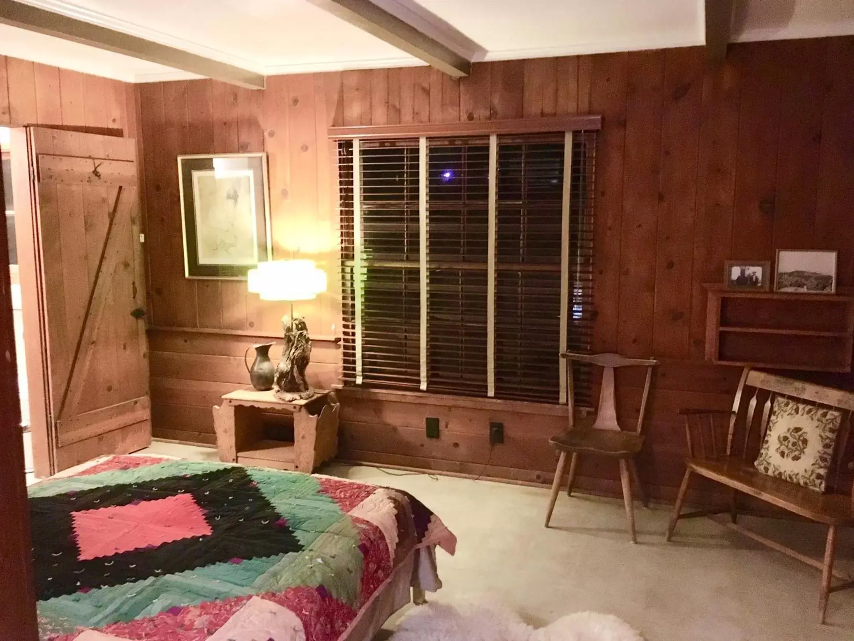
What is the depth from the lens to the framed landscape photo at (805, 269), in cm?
343.9
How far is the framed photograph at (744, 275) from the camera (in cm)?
353.7
